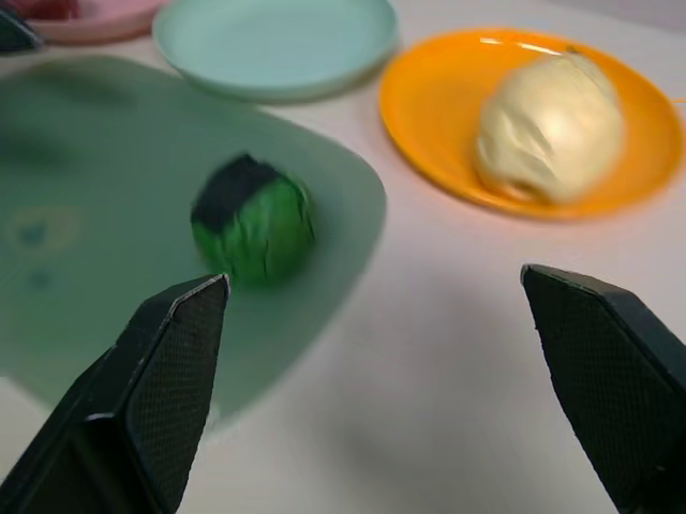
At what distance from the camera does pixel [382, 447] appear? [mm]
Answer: 171 mm
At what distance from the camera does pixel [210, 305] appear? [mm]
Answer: 89 mm
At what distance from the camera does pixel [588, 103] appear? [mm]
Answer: 208 mm
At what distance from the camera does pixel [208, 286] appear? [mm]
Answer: 89 mm
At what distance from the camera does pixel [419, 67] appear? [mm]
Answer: 324 mm
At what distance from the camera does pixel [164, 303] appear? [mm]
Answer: 76 mm
